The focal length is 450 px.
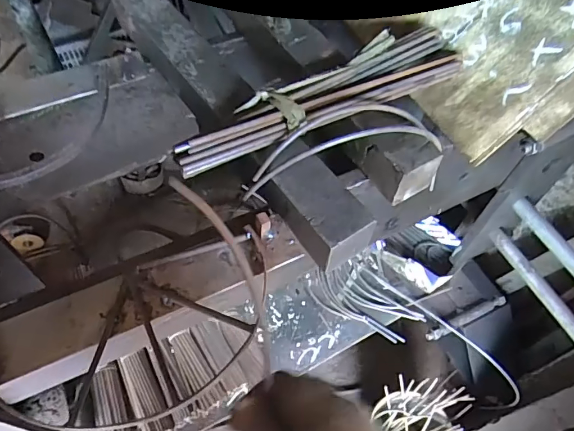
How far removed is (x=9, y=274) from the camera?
741 mm

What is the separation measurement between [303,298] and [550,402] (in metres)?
0.521

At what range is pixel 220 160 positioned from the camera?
1.251ft

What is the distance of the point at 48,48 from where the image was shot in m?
1.095

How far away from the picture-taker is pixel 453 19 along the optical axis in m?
0.492

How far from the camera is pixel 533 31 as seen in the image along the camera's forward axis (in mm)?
437

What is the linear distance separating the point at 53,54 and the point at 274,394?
1.138 m

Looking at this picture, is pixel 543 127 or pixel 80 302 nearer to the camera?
pixel 80 302

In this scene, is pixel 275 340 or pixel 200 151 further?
pixel 275 340

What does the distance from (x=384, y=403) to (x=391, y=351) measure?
29.8 centimetres

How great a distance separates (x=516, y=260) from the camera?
2.469ft

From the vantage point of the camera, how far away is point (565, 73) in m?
0.415

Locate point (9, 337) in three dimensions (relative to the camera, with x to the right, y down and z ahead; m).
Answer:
(-0.212, 0.094, 0.346)

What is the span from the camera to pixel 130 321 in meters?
0.353

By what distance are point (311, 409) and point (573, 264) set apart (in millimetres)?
564

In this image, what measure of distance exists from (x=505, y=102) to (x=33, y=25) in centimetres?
103.5

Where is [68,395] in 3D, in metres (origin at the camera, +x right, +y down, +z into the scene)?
(-0.368, 0.303, 0.762)

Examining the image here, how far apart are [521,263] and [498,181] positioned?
17.8 centimetres

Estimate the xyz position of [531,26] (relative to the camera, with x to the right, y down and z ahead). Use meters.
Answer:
(0.240, -0.185, 0.439)

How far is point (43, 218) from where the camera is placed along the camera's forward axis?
1431 mm

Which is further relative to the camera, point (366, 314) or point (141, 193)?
point (141, 193)

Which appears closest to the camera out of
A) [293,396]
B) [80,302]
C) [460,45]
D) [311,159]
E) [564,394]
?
[293,396]

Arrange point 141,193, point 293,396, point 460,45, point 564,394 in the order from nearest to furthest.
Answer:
point 293,396, point 460,45, point 564,394, point 141,193
